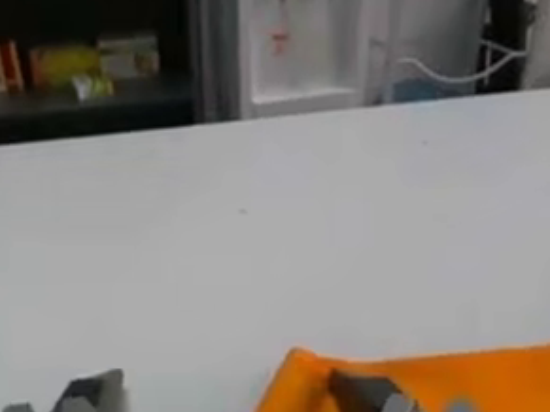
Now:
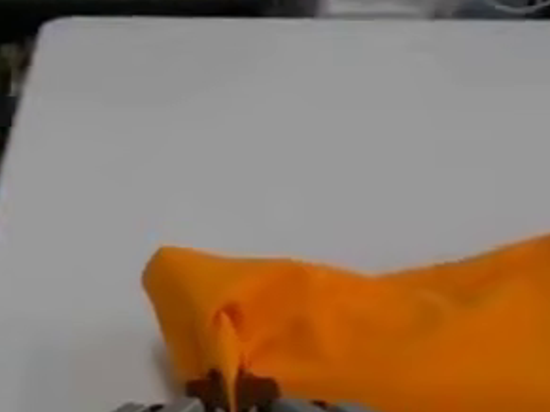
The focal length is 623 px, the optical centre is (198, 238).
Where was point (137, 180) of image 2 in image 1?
out of view
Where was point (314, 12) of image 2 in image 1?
[240, 104]
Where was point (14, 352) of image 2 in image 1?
out of view
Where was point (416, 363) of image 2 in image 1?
out of view
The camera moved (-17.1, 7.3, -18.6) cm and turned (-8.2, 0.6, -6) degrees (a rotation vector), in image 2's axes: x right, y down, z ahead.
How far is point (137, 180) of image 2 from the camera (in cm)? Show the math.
Same point in image 1: out of view, so can't triangulate
Estimated depth ≈ 39.8 cm
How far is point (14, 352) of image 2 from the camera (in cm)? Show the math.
Same point in image 1: out of view, so can't triangulate
Estimated depth ≈ 29.3 cm
